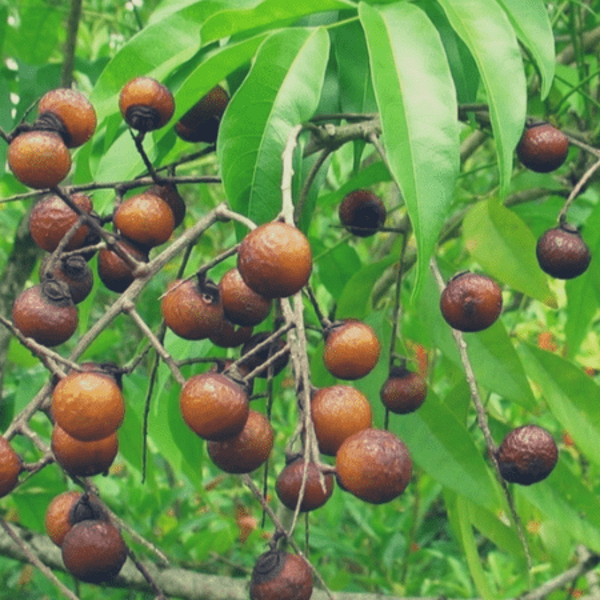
> What depth does the camera see the dark brown fruit at column 374, row 466 at?
349 mm.
> please estimate depth for the blackened fruit at column 471, row 302
398 mm.
> Measure how much further back point column 515, row 259 is relative to point column 420, row 203.
104 mm.
> Which one is deeper in the image, point column 547, row 370 or point column 528, row 439?
Point column 547, row 370.
> How far are the dark brown fruit at column 374, row 466 and the blackened fruit at column 471, row 302 from each other?
73 mm.
> dist point column 547, row 370 to point column 420, row 203?
188 mm.
